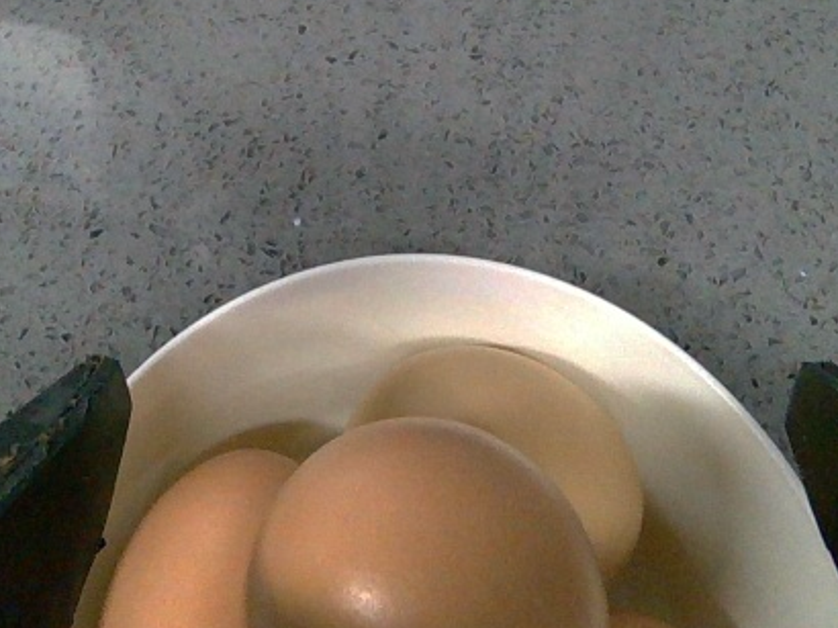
How far must the arm move sideways so the gripper is aligned with the bowl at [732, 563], in inches? Positive means right.
Answer: 1.8
What's the depth of the egg at [420, 557] in this frame, in inches?
Answer: 3.1
Quick one: depth of the bowl, in inches?
Answer: 4.9
